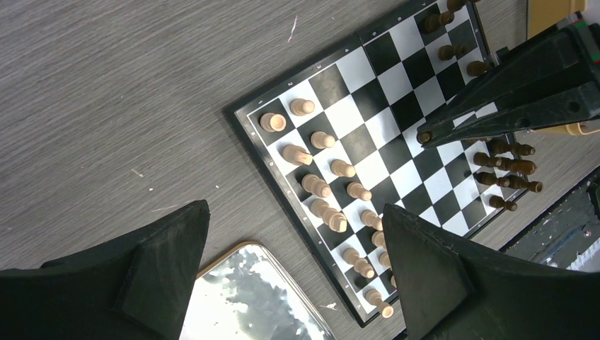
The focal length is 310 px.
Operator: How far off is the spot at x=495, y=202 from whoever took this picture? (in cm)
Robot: 37.0
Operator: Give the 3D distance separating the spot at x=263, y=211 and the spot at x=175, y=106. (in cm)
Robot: 12.4
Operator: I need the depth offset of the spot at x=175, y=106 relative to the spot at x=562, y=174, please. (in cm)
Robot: -17.7
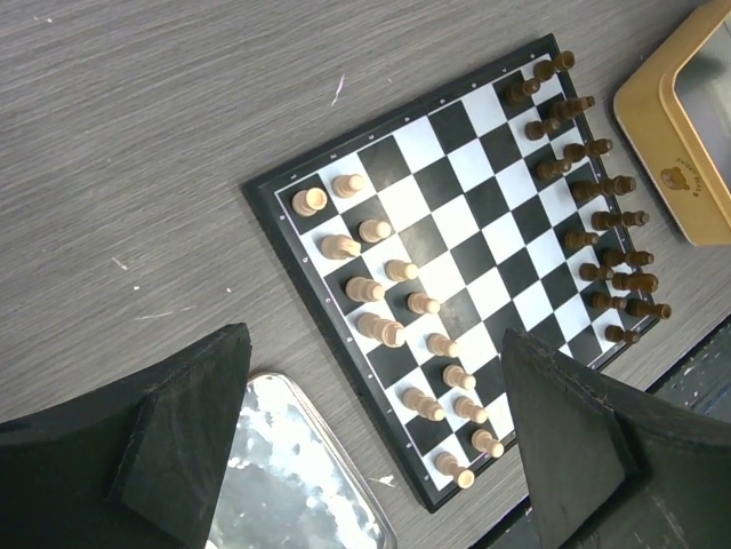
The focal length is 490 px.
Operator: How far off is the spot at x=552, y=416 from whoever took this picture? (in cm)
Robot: 10.4
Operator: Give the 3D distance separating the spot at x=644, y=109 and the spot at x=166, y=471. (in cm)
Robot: 45.9
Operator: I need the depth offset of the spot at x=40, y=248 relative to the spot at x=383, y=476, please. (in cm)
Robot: -8.5
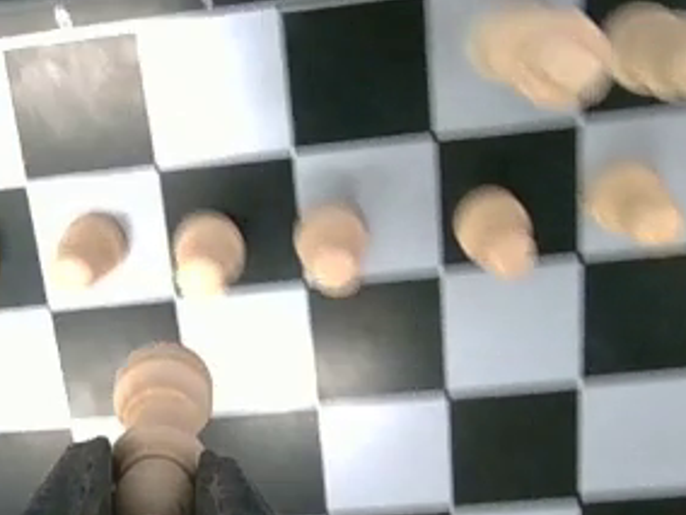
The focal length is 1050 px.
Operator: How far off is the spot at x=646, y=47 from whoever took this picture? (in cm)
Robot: 22.1
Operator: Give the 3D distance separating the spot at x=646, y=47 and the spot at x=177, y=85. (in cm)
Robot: 9.7
